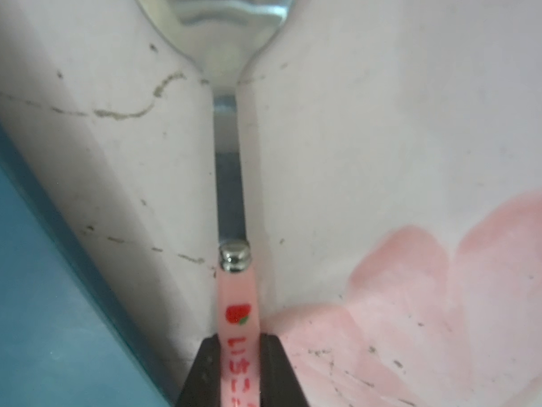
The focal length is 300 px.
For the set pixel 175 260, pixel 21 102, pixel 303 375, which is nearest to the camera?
pixel 21 102

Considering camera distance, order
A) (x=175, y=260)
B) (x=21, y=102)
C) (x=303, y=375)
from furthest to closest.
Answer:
1. (x=303, y=375)
2. (x=175, y=260)
3. (x=21, y=102)

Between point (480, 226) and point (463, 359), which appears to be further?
point (463, 359)

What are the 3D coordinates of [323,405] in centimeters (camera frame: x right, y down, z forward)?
(1.9, 7.3, 12.5)

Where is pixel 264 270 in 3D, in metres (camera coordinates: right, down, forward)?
(-0.003, 0.018, 0.092)

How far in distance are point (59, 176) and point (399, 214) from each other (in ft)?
0.299

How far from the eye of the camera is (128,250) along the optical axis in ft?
0.275

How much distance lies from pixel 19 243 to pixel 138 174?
0.124 feet

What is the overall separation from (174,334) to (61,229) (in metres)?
0.049

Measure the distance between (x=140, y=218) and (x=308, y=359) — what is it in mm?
75

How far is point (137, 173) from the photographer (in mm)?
74

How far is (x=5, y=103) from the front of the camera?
6.2cm

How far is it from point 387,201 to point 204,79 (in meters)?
0.056

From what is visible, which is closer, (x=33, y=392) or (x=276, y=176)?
(x=276, y=176)

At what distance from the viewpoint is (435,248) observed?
0.310 ft

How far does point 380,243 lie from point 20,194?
0.095 meters

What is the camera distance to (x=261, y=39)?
61mm

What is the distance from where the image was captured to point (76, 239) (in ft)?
0.250

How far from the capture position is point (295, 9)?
0.062 meters

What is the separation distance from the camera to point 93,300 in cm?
8.0

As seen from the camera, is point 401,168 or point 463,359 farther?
point 463,359

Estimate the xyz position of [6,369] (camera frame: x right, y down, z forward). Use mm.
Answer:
(-89, 52, 94)

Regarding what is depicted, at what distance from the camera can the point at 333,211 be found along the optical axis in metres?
0.085
